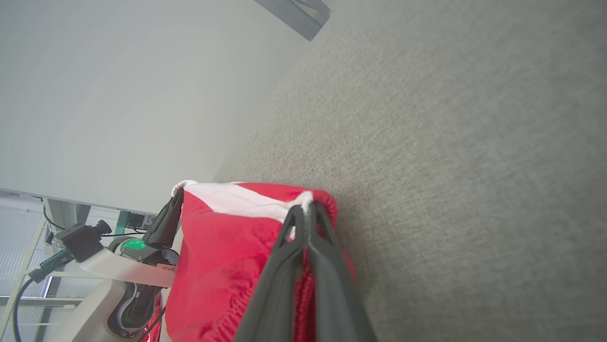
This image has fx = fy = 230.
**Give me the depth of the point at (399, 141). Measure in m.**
The camera is 0.126 m from the point at (399, 141).

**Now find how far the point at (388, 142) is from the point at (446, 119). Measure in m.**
Close to 0.031 m.

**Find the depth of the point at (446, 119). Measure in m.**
0.109 m or so.

